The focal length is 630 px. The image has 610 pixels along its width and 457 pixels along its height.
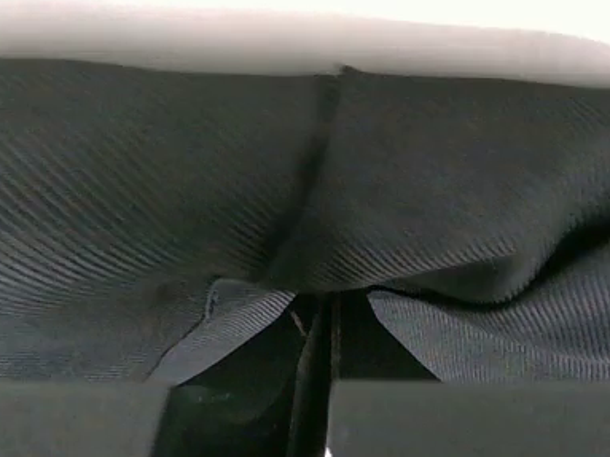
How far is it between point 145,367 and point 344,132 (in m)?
0.06

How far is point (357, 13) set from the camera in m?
0.08

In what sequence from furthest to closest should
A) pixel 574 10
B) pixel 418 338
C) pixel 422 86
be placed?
pixel 418 338
pixel 422 86
pixel 574 10

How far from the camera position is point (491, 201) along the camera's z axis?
0.344ft

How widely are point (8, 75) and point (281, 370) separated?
0.196ft

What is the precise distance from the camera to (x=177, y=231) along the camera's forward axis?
105 mm

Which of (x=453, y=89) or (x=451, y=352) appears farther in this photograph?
(x=451, y=352)

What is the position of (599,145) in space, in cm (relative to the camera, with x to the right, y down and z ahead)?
(5.0, -1.4, 10.1)

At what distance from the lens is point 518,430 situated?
0.105 feet

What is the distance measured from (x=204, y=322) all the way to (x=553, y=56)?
77mm

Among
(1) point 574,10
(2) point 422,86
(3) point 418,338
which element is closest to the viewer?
(1) point 574,10

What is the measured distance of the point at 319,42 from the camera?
0.285 ft

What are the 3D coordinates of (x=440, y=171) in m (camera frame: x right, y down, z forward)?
(0.023, -0.010, 0.104)

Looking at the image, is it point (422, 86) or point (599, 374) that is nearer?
point (422, 86)

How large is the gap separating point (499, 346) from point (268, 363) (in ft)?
0.19

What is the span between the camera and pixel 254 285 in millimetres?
114

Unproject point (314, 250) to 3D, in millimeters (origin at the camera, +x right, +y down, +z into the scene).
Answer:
(2, 4, 110)

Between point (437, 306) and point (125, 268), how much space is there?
0.186 feet

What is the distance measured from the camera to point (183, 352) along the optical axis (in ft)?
0.41

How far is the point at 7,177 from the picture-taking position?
0.322 feet

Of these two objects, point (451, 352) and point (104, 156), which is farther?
point (451, 352)

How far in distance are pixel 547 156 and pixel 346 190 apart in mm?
34

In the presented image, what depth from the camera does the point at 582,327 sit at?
11.8 centimetres
